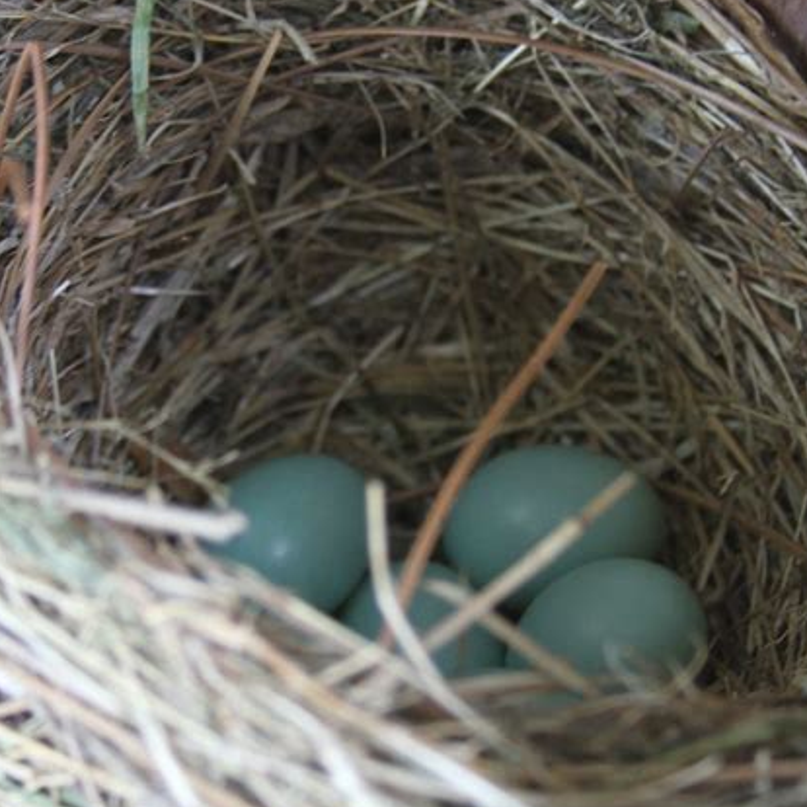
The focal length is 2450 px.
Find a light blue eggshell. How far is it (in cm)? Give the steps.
Location: (540, 507)
Edge pixels: (447, 527), (659, 501)
Size in pixels = √((659 − 447)² + (527 − 501)²) = 214 px
Physical size ≈ 2.0 cm
Depth = focal length × physical size / size in pixels = 2450 × 2.0 / 214 = 22.9 cm
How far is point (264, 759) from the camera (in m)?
0.169
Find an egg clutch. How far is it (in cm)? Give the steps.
Location: (480, 546)
Edge pixels: (230, 503), (698, 601)
Size in pixels = √((698 − 230)² + (601 − 503)²) = 478 px
Physical size ≈ 4.5 cm
Depth = focal length × physical size / size in pixels = 2450 × 4.5 / 478 = 23.1 cm
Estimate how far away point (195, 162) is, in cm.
23.8
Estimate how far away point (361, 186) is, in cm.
25.1
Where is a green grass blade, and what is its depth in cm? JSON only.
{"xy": [143, 36], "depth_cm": 22.0}
